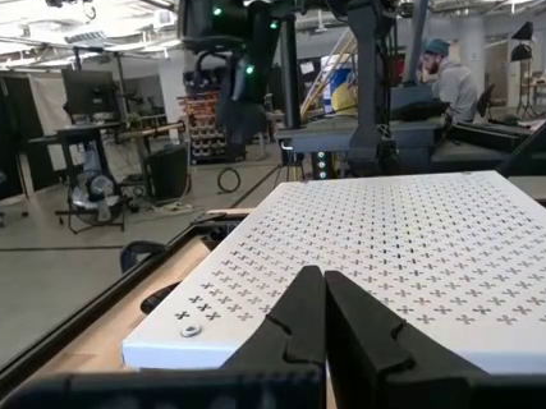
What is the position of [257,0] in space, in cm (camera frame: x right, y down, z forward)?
(-1.9, -25.6, 52.5)

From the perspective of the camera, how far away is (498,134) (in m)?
0.928

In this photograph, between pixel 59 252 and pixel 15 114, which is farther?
pixel 15 114

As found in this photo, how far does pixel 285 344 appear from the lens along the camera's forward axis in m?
0.066

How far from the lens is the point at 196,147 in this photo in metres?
4.647

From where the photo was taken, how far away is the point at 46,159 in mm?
4627

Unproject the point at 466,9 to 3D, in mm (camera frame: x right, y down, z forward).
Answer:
(1846, -1861, 3893)

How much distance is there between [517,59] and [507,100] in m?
0.374

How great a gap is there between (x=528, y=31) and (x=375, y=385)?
178.14 inches

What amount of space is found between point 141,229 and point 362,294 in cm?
328.0

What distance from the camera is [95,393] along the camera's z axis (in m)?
0.036

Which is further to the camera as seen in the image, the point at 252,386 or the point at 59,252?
the point at 59,252

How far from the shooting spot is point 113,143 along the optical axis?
13.736ft

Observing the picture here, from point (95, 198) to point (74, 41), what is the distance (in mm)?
2088

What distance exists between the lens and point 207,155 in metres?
4.677

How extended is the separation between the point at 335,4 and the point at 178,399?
2.456ft

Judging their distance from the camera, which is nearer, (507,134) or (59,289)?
(507,134)

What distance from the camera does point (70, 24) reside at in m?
4.654

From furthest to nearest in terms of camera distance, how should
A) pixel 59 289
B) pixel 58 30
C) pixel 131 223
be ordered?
pixel 58 30, pixel 131 223, pixel 59 289

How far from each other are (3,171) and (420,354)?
5.215 m

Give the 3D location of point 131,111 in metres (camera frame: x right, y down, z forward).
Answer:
(-1.516, -0.992, 4.522)

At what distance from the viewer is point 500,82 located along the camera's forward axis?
3952 millimetres

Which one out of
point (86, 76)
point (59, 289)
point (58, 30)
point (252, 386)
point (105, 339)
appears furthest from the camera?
point (58, 30)
